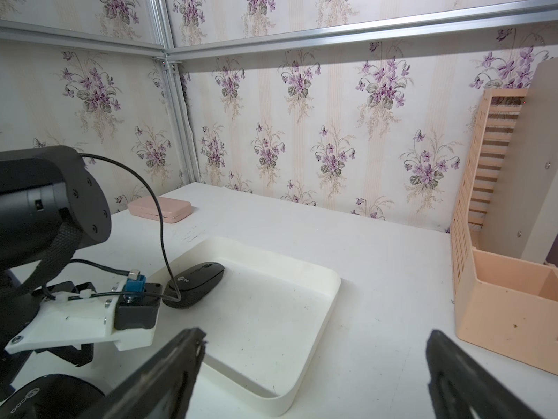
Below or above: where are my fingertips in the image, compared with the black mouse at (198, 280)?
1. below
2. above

1.

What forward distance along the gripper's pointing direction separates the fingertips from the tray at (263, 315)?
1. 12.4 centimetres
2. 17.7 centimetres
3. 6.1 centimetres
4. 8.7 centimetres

2.

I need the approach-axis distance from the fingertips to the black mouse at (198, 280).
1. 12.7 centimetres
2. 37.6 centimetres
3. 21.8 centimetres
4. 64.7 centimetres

3.

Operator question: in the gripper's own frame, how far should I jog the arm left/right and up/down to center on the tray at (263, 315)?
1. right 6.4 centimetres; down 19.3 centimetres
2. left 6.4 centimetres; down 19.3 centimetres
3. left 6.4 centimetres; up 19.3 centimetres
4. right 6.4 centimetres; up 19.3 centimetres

2.

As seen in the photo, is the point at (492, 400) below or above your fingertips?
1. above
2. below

2.

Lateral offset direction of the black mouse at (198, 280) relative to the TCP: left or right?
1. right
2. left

2.

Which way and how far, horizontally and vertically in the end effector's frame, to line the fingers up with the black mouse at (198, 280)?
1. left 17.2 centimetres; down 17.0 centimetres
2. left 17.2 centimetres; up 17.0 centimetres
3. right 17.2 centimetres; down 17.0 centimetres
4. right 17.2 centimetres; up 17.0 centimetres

1.

